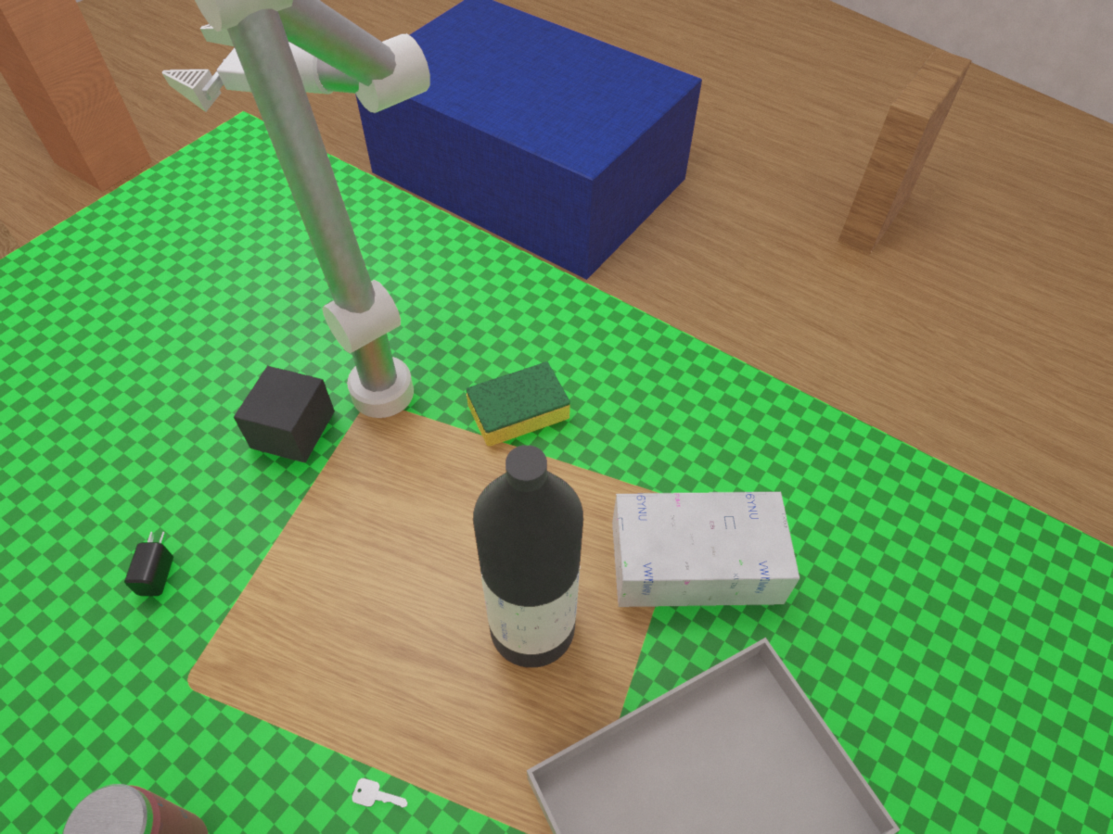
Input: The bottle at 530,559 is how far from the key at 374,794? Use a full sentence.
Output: The real-world distance between the key at 374,794 and the bottle at 530,559 is approximately 301 millimetres.
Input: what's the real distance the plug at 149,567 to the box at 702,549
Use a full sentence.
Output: The direct distance between the plug at 149,567 and the box at 702,549 works out to 563 millimetres.
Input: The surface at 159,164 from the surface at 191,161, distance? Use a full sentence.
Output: The estimated distance from the surface at 191,161 to the surface at 159,164 is 48 millimetres.
